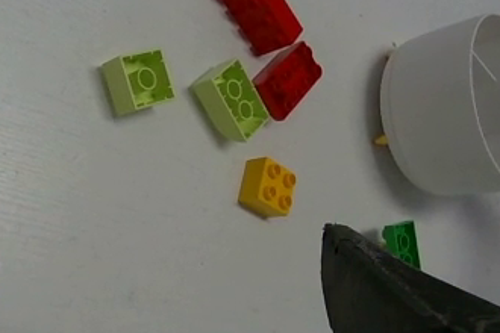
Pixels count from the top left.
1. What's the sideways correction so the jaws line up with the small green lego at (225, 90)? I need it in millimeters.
36mm right
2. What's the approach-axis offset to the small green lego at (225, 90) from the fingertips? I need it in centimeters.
20.3cm
